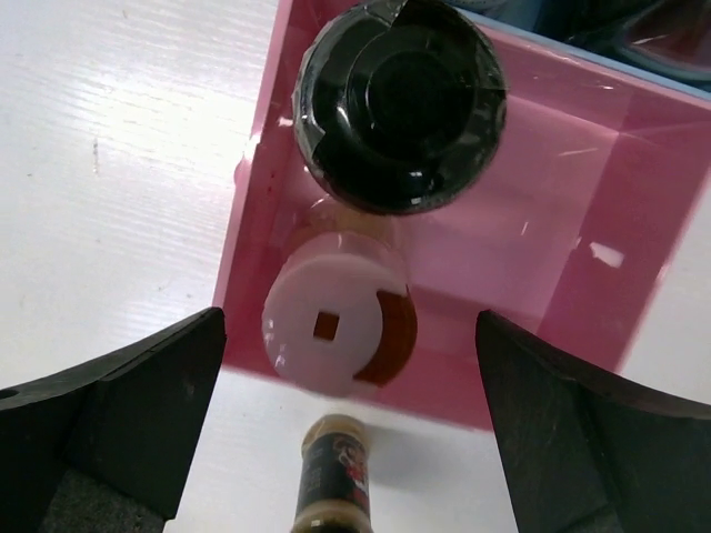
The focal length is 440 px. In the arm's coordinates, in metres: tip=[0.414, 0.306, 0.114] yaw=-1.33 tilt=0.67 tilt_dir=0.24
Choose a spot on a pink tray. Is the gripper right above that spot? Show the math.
Pink tray: pixel (559, 243)
Where the gripper would land: (348, 319)
Error right in the image ≈ 0.111 m
Error up in the image ≈ 0.012 m
Image right, in the arm's axes = (cos(yaw), sin(yaw)) = (cos(-1.33), sin(-1.33)) = (0.238, -0.971)
Image up, in the arm's axes = (-sin(yaw), cos(yaw)) = (0.971, 0.238)
Move = error right × image right + error up × image up = 0.111 × (0.238, -0.971) + 0.012 × (0.971, 0.238) = (0.038, -0.105) m
Target = tip + move = (0.414, 0.306) + (0.038, -0.105) = (0.452, 0.201) m
Distance to move = √(0.038² + (-0.105)²) = 0.112 m
Lined up (within 0.02 m)? 0.112 ≥ 0.02, so no
